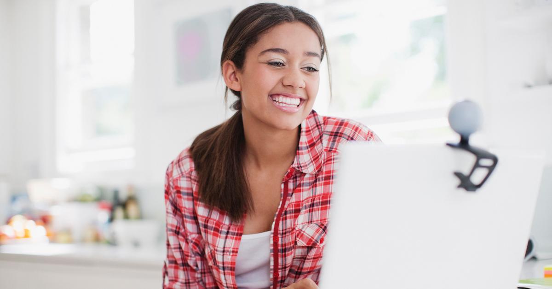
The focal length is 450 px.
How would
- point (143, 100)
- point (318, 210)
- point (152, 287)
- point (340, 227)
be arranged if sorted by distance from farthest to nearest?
point (143, 100), point (152, 287), point (318, 210), point (340, 227)

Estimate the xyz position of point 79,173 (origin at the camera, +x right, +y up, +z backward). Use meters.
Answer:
(-1.40, -0.21, -3.21)

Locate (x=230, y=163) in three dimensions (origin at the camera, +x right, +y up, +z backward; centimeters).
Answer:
(-14, -6, -133)

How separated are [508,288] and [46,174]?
349 centimetres

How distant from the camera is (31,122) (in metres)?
3.58

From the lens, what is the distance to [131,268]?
2.10m

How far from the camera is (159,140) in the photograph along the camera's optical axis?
273 cm

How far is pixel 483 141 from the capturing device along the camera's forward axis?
1709mm

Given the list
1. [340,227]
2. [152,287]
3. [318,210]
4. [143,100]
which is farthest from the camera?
[143,100]

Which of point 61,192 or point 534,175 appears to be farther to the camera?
point 61,192

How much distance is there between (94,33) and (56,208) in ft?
4.33

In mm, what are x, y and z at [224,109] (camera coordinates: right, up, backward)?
(-273, 186, -2402)

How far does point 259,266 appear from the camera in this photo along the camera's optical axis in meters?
1.26

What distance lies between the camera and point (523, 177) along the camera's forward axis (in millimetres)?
490

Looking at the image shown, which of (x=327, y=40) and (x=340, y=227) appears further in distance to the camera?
(x=327, y=40)

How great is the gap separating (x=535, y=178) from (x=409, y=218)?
154mm

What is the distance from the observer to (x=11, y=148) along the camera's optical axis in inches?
145

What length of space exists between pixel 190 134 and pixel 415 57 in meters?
1.28

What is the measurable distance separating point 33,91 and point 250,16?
298 centimetres

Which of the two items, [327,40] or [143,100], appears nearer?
[327,40]

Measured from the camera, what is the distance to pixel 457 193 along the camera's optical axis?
46 centimetres

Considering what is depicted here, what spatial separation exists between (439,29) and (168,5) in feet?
5.13

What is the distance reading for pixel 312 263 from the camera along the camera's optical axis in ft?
3.93
